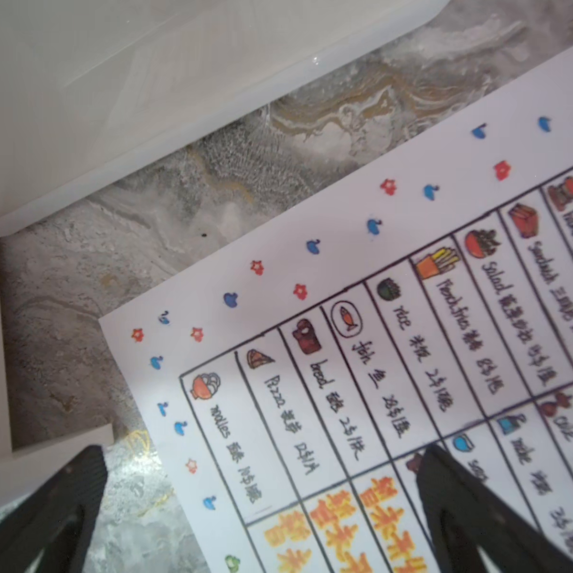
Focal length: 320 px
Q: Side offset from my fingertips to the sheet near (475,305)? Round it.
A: Right: 3 in
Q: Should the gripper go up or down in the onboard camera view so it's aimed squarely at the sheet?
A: Up
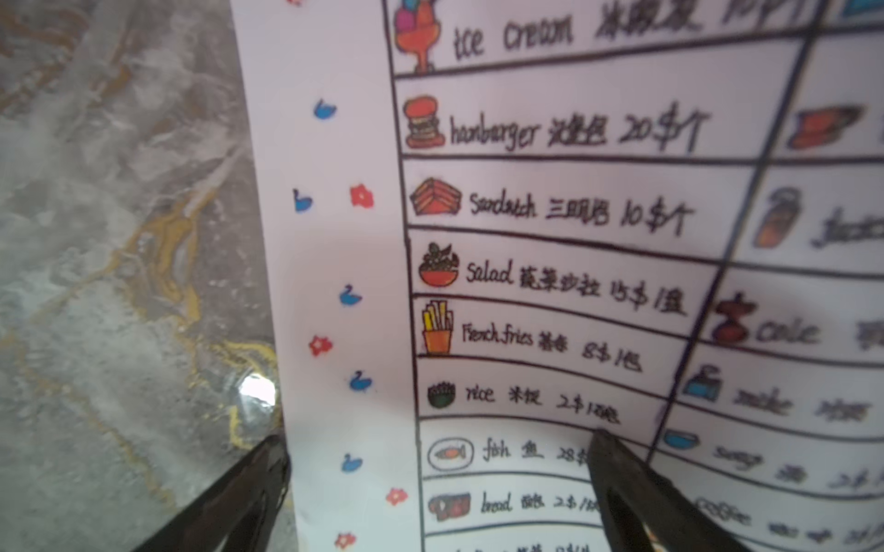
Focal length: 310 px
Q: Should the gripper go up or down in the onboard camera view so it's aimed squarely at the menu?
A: Up
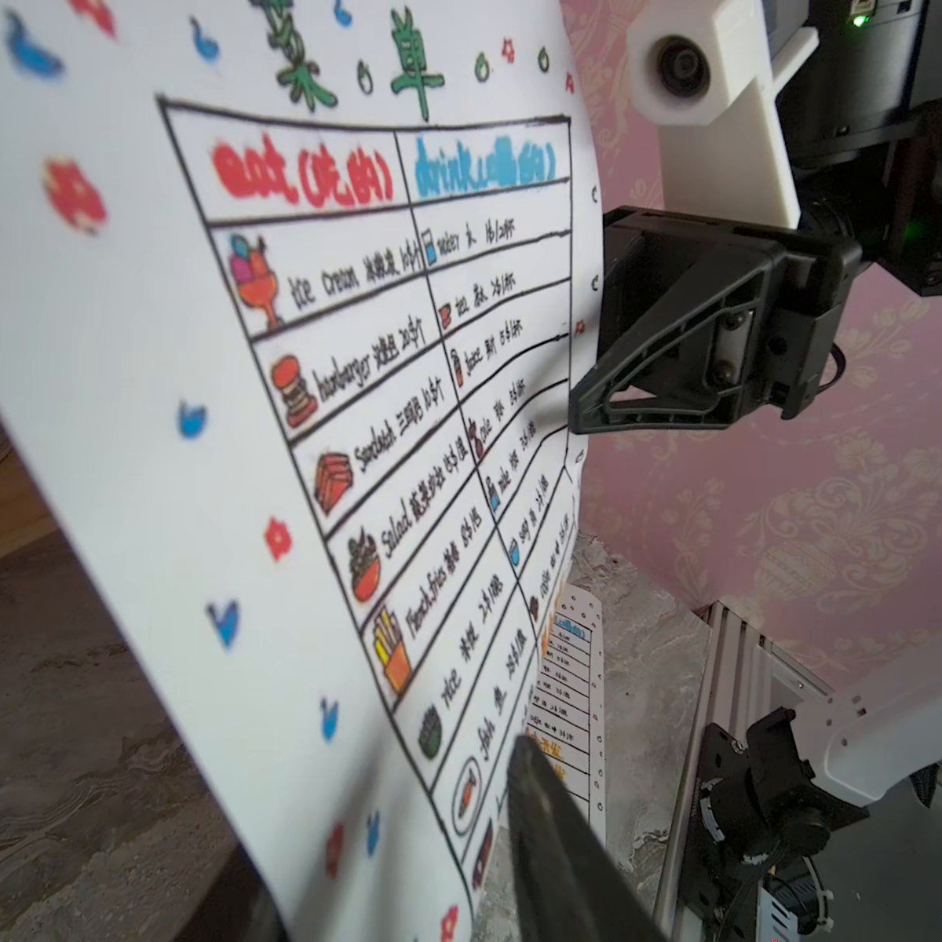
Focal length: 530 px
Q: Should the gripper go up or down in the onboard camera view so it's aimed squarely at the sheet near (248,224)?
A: Up
